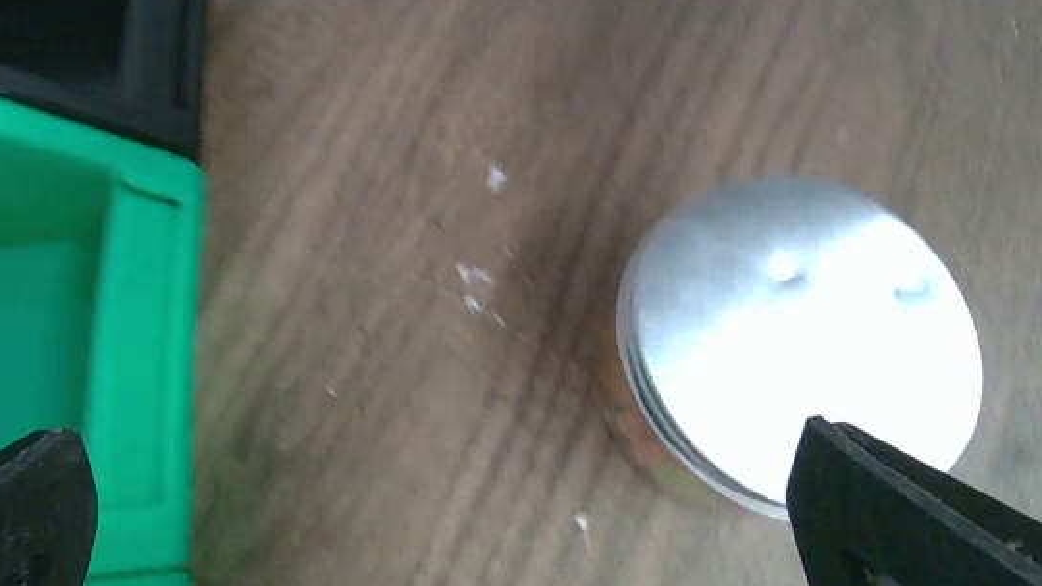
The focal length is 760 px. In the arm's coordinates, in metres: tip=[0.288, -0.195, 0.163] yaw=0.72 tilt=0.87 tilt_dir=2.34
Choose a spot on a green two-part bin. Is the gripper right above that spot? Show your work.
Green two-part bin: at (8, 201)
Spot straight below the gripper: (473, 516)
Offset right in the picture ≈ -0.143 m
Offset up in the picture ≈ 0.091 m
Picture right, in the arm's axes = (cos(yaw), sin(yaw)) = (cos(0.72), sin(0.72)) = (0.752, 0.659)
Picture up, in the arm's axes = (-sin(yaw), cos(yaw)) = (-0.659, 0.752)
Move = offset right * picture right + offset up * picture up = -0.143 * (0.752, 0.659) + 0.091 * (-0.659, 0.752) = (-0.168, -0.026) m
New position = tip + move = (0.288, -0.195) + (-0.168, -0.026) = (0.120, -0.221) m
Distance to move = sqrt((-0.168)^2 + (-0.026)^2) = 0.170 m
Lined up (within 0.02 m)? 0.170 >= 0.02, so no
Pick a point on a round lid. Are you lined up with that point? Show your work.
Round lid: at (786, 301)
Spot straight below the gripper: (473, 516)
Offset right in the picture ≈ 0.080 m
Offset up in the picture ≈ 0.046 m
Picture right, in the arm's axes = (cos(yaw), sin(yaw)) = (cos(0.72), sin(0.72)) = (0.752, 0.659)
Picture up, in the arm's axes = (-sin(yaw), cos(yaw)) = (-0.659, 0.752)
Move = offset right * picture right + offset up * picture up = 0.080 * (0.752, 0.659) + 0.046 * (-0.659, 0.752) = (0.030, 0.087) m
New position = tip + move = (0.288, -0.195) + (0.030, 0.087) = (0.318, -0.108) m
Distance to move = sqrt(0.030^2 + 0.087^2) = 0.092 m
Lined up (within 0.02 m)? 0.092 >= 0.02, so no
